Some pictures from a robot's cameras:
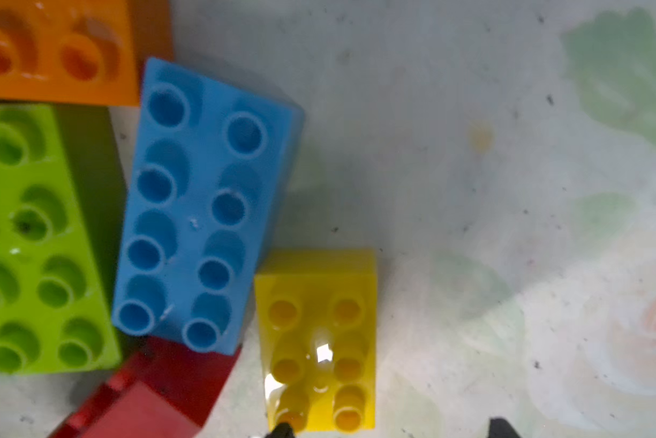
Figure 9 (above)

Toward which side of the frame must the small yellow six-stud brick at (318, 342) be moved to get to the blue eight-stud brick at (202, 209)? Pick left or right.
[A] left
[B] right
[A] left
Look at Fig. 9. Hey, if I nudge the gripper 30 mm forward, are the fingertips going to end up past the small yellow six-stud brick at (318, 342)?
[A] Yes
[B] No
[A] Yes
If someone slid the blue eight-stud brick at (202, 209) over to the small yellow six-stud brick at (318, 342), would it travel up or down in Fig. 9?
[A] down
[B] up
[A] down
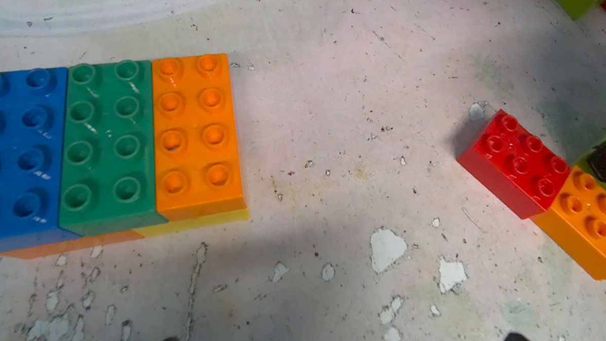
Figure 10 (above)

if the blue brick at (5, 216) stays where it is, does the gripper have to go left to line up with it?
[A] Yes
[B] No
[A] Yes
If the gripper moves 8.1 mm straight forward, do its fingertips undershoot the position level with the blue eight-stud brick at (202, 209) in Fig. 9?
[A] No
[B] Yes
[B] Yes
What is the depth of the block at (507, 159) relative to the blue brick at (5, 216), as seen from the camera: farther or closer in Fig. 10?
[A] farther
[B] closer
[A] farther
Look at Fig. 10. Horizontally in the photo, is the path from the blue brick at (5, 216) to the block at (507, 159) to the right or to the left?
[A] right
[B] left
[A] right
